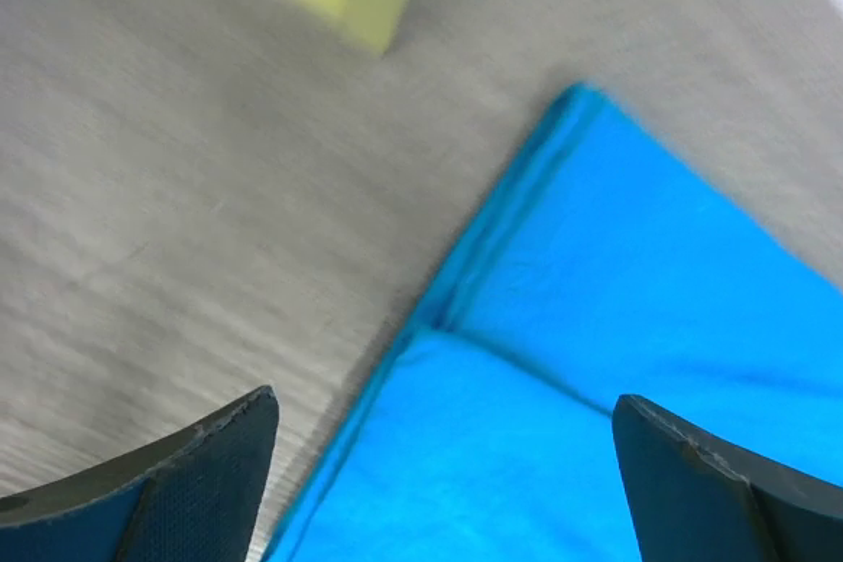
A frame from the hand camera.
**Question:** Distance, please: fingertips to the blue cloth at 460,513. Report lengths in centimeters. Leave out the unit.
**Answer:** 9.1

